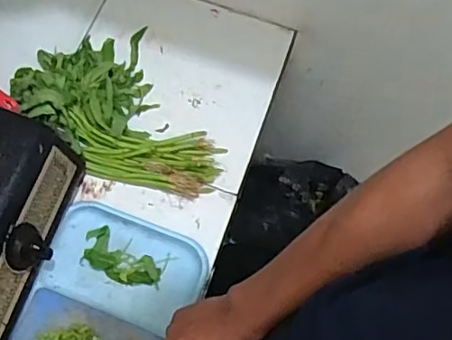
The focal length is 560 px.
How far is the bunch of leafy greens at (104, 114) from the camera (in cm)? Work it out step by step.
Edges: (85, 37), (192, 199)
Physical span ~ 26.1 cm
Span in the image = sqrt((192 - 85)**2 + (199 - 37)**2) = 194 px
Depth = focal length * physical span / span in the image = 560 * 26.1 / 194 = 75.3 cm
